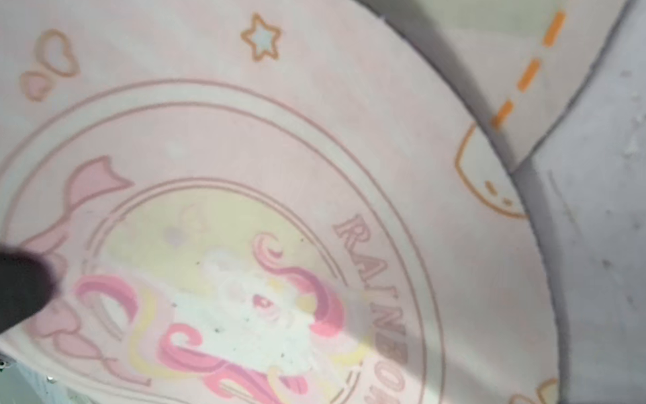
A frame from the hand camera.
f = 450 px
what is distance of point (383, 286) to the camera
Use mm. Tell me briefly. Answer: Along the camera's viewing axis, point (383, 286) is 109 mm out.
what is distance of point (636, 362) to the camera
Use mm. Tell me briefly. Answer: Along the camera's viewing axis, point (636, 362) is 78 mm out.
what is distance of point (629, 329) to the camera
Use mm. Tell me briefly. Answer: Along the camera's viewing axis, point (629, 329) is 77 mm out.
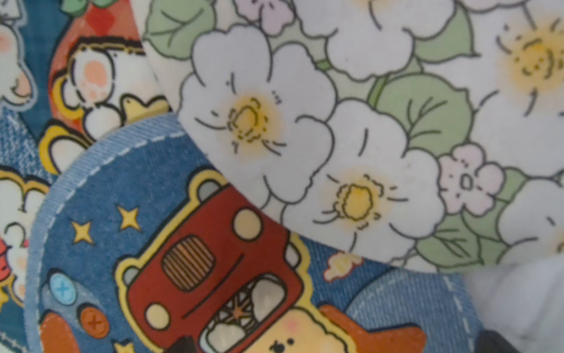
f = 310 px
what is distance of point (559, 33) to the camera
Use mm. Tell me briefly. Answer: Along the camera's viewing axis, point (559, 33) is 65 mm out.
what is distance of point (286, 253) to the camera
Use mm. Tell me briefly. Answer: Along the camera's viewing axis, point (286, 253) is 105 mm out.
what is distance of point (533, 129) to the camera
Use mm. Tell me briefly. Answer: Along the camera's viewing axis, point (533, 129) is 71 mm out.
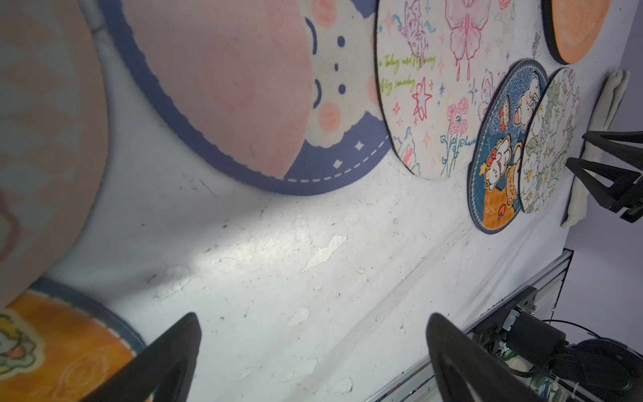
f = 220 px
what is distance of point (524, 296) to the camera
Use mm. Tell me briefly. Answer: Along the camera's viewing axis, point (524, 296) is 387 mm out.
what is distance of point (575, 252) to the camera
Use mm. Tell me briefly. Answer: Along the camera's viewing axis, point (575, 252) is 517 mm out.
what is distance of point (340, 184) to the camera
Use mm. Tell me briefly. Answer: Along the camera's viewing axis, point (340, 184) is 147 mm out.
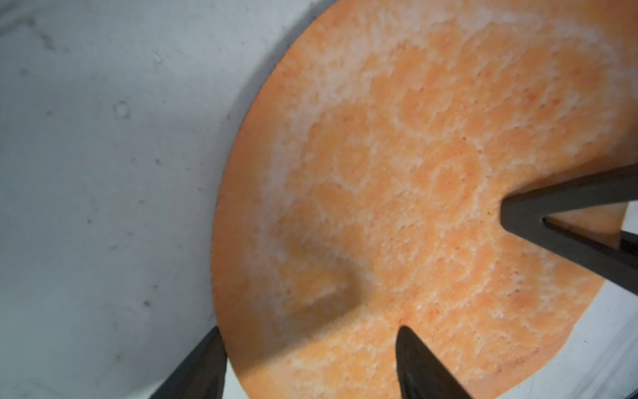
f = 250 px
what is distance of point (138, 224) to the camera
Use mm. Tell me briefly. Answer: Along the camera's viewing axis, point (138, 224) is 79 mm out.
what is distance of point (311, 218) to the camera
Use mm. Tell me briefly. Answer: Along the camera's viewing axis, point (311, 218) is 90 mm out.
what is distance of point (85, 367) to the camera
Use mm. Tell me briefly. Answer: Along the camera's viewing axis, point (85, 367) is 81 mm out.
